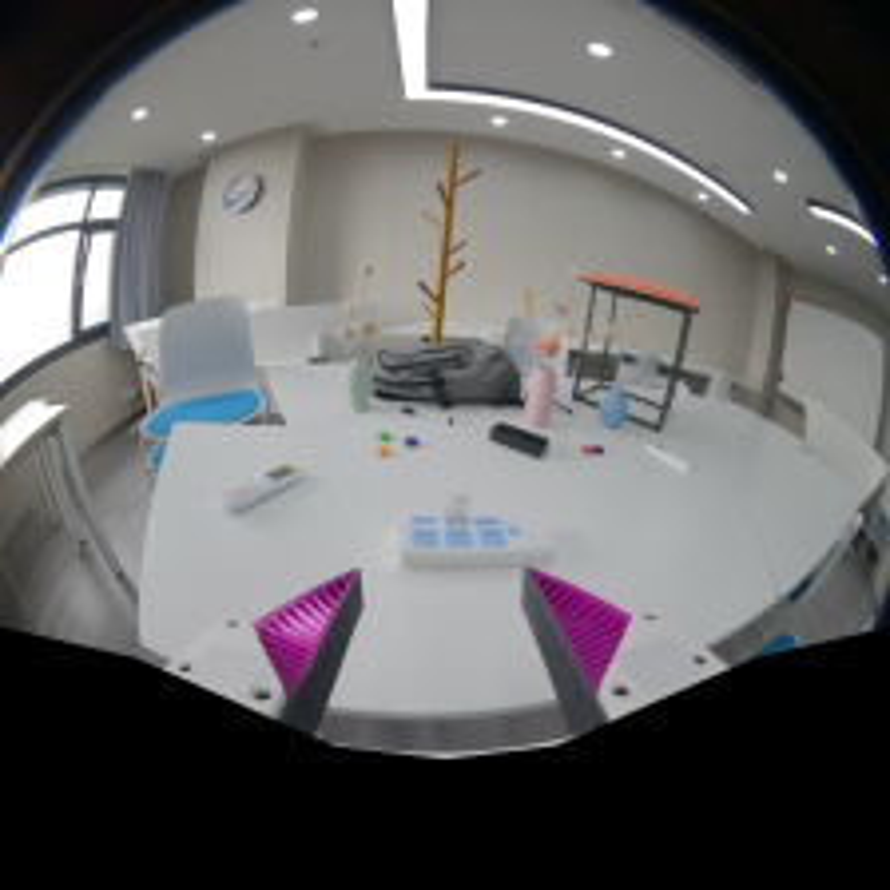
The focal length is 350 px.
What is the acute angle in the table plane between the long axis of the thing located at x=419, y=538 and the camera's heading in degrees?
83

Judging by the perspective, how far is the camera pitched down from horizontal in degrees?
26

